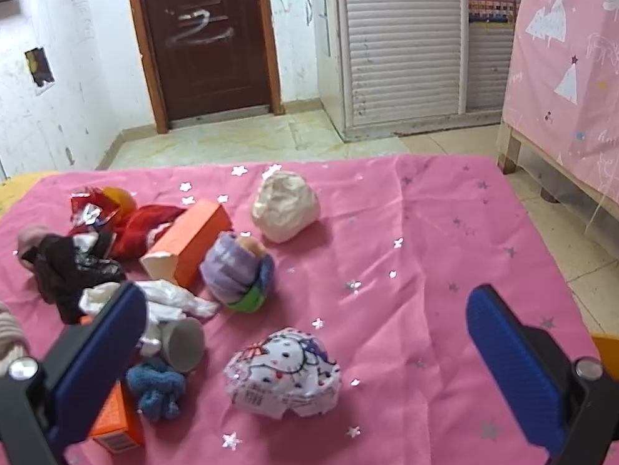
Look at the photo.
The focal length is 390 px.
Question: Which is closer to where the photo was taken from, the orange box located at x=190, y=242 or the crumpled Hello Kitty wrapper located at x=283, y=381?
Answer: crumpled Hello Kitty wrapper

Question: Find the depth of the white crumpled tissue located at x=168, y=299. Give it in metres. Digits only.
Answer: 0.226

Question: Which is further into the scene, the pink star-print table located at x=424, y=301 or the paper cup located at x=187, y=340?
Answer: pink star-print table

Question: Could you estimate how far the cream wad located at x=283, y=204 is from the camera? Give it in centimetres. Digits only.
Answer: 30.3

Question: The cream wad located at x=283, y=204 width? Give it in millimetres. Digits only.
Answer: 55

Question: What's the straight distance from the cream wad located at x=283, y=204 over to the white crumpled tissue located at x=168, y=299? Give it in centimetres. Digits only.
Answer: 11.9

